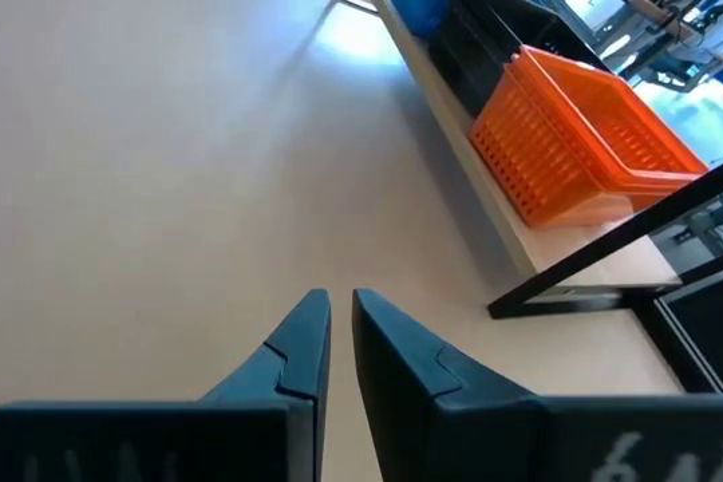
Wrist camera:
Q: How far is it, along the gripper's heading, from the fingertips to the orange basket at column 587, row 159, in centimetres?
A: 16 cm.
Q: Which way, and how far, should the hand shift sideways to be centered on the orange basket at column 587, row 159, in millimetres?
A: 147 mm right.
